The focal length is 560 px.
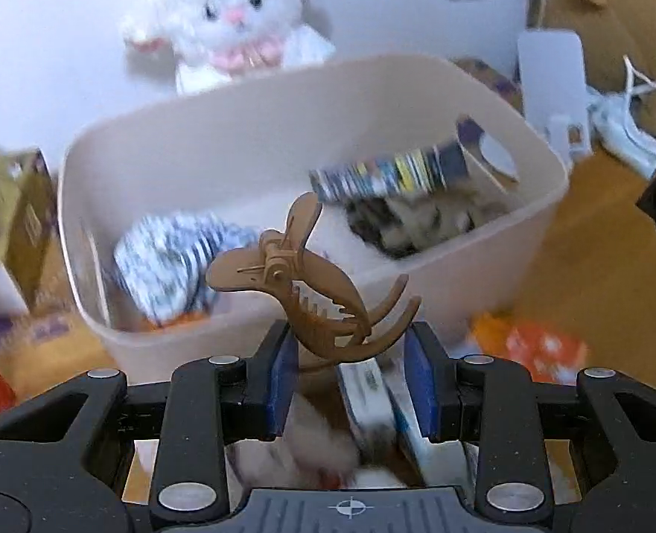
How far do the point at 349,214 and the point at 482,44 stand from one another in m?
0.340

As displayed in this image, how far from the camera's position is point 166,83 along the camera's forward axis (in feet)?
1.631

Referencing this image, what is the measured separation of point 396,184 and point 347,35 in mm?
256

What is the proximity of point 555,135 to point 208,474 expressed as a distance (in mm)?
451

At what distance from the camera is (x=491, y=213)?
0.375m

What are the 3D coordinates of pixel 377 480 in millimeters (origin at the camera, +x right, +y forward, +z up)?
(24, 269, -109)

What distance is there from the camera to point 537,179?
1.136ft

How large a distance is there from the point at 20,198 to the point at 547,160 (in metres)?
0.395

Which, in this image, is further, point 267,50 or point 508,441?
point 267,50

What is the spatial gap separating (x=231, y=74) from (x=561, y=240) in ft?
0.982

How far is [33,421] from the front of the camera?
0.081m

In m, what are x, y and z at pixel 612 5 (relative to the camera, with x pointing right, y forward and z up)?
(0.313, 0.506, 0.280)

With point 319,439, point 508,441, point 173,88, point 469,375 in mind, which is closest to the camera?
point 508,441

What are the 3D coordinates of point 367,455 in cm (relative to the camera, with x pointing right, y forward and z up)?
(2.1, 29.0, -10.3)

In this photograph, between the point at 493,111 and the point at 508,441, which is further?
the point at 493,111

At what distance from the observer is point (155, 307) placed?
1.066ft

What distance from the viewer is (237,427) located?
101 millimetres

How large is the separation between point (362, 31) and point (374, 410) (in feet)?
1.367

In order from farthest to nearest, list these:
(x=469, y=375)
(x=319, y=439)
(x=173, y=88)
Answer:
(x=173, y=88) → (x=319, y=439) → (x=469, y=375)

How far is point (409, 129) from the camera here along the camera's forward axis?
0.457m

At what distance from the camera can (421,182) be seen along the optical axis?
34.5cm

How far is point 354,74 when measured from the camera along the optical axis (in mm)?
418

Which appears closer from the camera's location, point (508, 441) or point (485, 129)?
point (508, 441)
